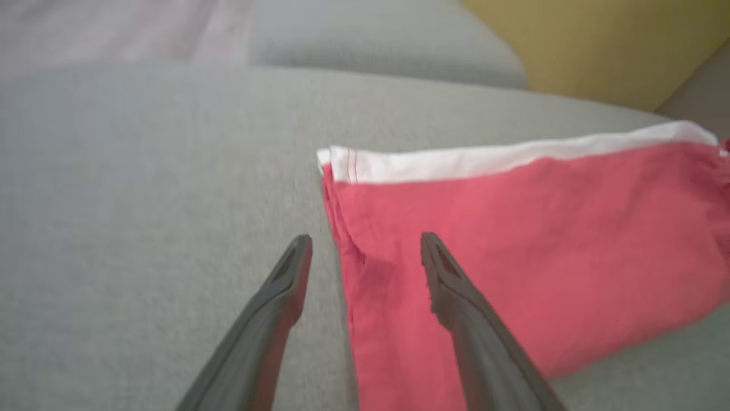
**Depth reading at point (x=307, y=169), in cm? Leave out the unit.**
19.4

**From the camera, how far is point (x=507, y=148), in cm? Leave out the unit.**
20.5

**Determine whether point (x=109, y=343) or point (x=615, y=19) is closer to the camera.**
point (x=109, y=343)

**Depth estimate for point (x=56, y=112), please. Use cm. Leave out the unit.**
20.1

**Between point (x=507, y=148) and point (x=307, y=169), how far is it, in cm? Leave out the unit.**
14.8

